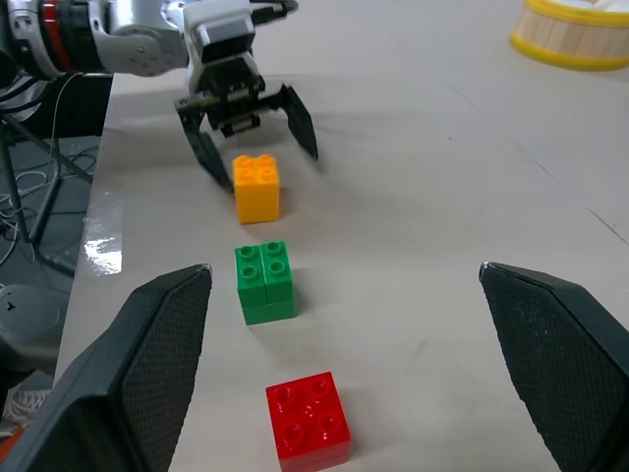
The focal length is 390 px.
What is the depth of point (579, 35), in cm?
48.2
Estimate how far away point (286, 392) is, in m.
0.171
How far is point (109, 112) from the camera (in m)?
0.416
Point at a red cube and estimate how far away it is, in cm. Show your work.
Position in the image: (308, 413)
Edges: (273, 433), (345, 415)
Span in pixels = √((345 − 273)² + (433 − 415)²) = 74 px
Physical span ≈ 3.1 cm
Depth = focal length × physical span ÷ span in pixels = 390 × 3.1 ÷ 74 = 16.3 cm
